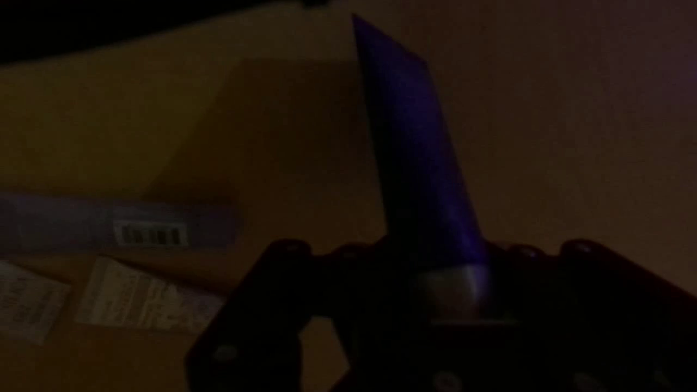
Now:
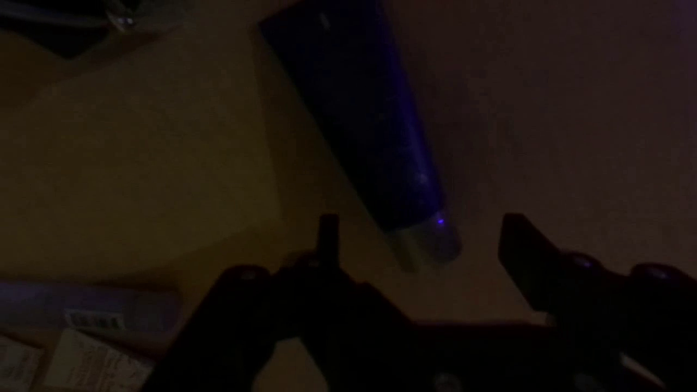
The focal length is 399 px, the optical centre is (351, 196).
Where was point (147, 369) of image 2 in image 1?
[199, 298]
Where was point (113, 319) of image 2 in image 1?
[174, 230]
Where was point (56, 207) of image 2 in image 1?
[102, 108]
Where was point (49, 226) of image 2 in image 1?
[92, 131]
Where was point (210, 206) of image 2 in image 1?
[276, 110]
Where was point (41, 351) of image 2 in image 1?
[68, 287]
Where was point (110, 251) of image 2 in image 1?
[161, 162]
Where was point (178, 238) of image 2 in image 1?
[238, 147]
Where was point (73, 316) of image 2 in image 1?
[124, 230]
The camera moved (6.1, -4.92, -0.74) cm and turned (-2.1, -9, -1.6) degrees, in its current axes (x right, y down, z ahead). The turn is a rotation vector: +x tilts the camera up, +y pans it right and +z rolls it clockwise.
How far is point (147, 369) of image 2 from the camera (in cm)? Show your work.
In image 1: (199, 298)
Lens distortion: small
Without the rotation = (199, 298) rotated by (2.1, 9, 1.6) degrees = (266, 275)
Disparity in x = 266 - 147 = 119 px
Pixels from centre = 266 - 351 = -85 px
Depth = (focal length * move right - pixels from centre * move ahead) / disparity = (399 * 6.1 - (-85) * (-0.74)) / 119 = (2433.9 - 62.9) / 119 = 2371 / 119 = 19.9 cm
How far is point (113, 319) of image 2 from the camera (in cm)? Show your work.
In image 1: (174, 230)
Lens distortion: small
Without the rotation = (174, 230) rotated by (2.1, 9, 1.6) degrees = (244, 210)
Disparity in x = 244 - 113 = 131 px
Pixels from centre = 244 - 351 = -107 px
Depth = (focal length * move right - pixels from centre * move ahead) / disparity = (399 * 6.1 - (-107) * (-0.74)) / 131 = (2433.9 - 79.18) / 131 = 2354.72 / 131 = 18.0 cm
